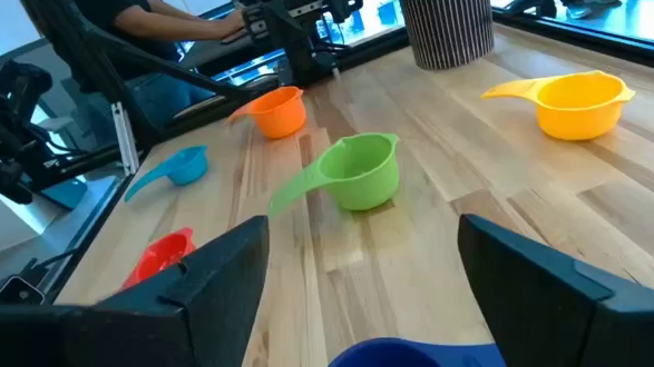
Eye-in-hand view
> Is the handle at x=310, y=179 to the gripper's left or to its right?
Relative to the end effector, the handle at x=310, y=179 falls on the left.
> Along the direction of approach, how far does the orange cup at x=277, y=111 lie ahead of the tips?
Depth-wise, along the approach, the orange cup at x=277, y=111 lies in front of the fingers by 430 mm.
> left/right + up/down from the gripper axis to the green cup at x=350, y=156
In the gripper's frame, pointing the fingers straight at the green cup at x=350, y=156 calls for a shift of 8 mm right and 69 mm down.
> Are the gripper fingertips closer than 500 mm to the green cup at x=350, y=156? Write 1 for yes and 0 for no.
1
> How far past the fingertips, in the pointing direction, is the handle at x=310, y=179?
The approach depth from the fingertips to the handle at x=310, y=179 is about 231 mm.
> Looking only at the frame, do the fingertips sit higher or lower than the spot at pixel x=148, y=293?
In the frame, the fingertips appear higher than the spot at pixel x=148, y=293.
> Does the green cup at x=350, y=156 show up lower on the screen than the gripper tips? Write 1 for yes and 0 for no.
0.
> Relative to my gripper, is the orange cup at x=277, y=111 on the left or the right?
The orange cup at x=277, y=111 lies to the gripper's left.
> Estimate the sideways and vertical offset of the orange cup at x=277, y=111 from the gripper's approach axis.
In the gripper frame, pointing the fingers straight at the orange cup at x=277, y=111 calls for a shift of 92 mm left and 53 mm down.
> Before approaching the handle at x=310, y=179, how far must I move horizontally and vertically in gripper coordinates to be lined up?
The in-plane displacement from the gripper axis to the handle at x=310, y=179 amounts to 33 mm left and 79 mm down.
